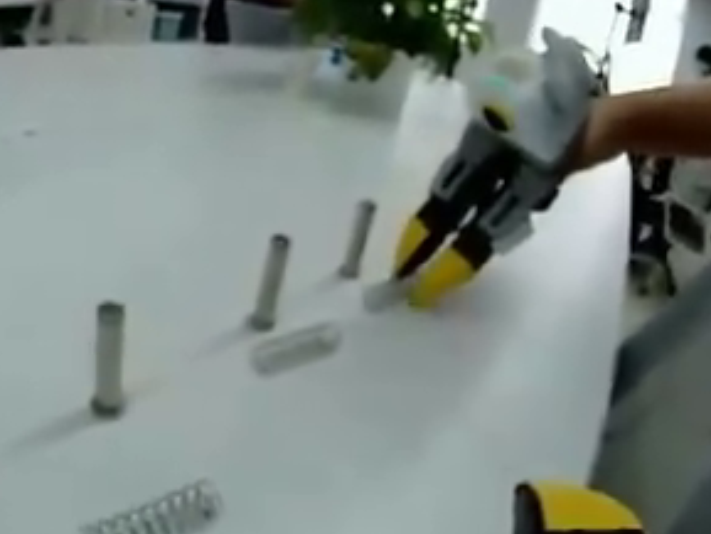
the spot at pixel (x=382, y=131) depth (from camera)	83.4 centimeters
the spot at pixel (x=303, y=161) distance from lens	59.4 centimeters
depth at the spot at pixel (x=166, y=424)	21.8 centimeters
the spot at pixel (x=404, y=67)/the spot at pixel (x=441, y=394) farther from lens	the spot at pixel (x=404, y=67)
